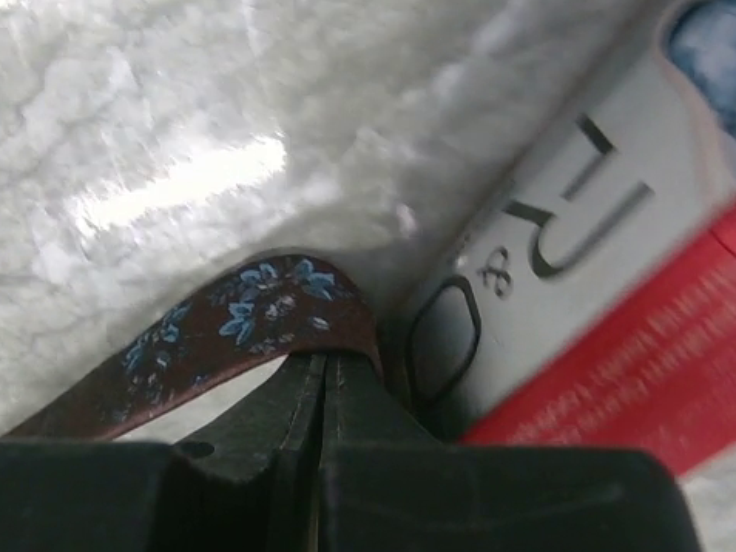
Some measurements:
Find out if the surface at (158,162) is farther than 230 mm from the camera
Write 1 for yes and 0 for no.
=> 0
Find out if the surface at (250,161) is farther than 300 mm from the camera
Write 1 for yes and 0 for no.
=> 0
Find out if the surface at (196,151) is farther than 190 mm from the camera
Write 1 for yes and 0 for no.
=> 0
Find out if the surface at (594,179) is farther than 200 mm from the camera
Write 1 for yes and 0 for no.
=> 0
